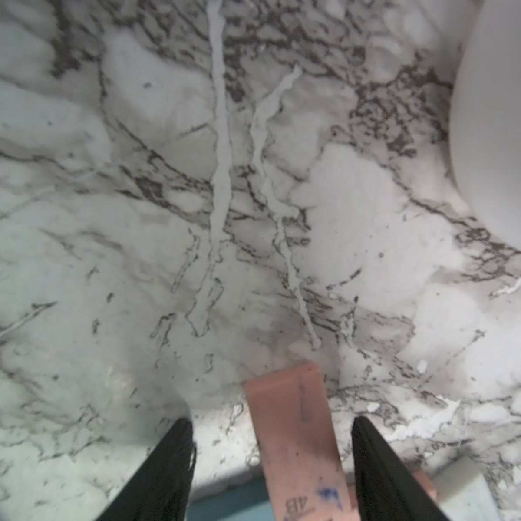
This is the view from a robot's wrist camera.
The lateral offset of the pink eraser at x=297, y=441 from the gripper fingertips is 1 cm right.
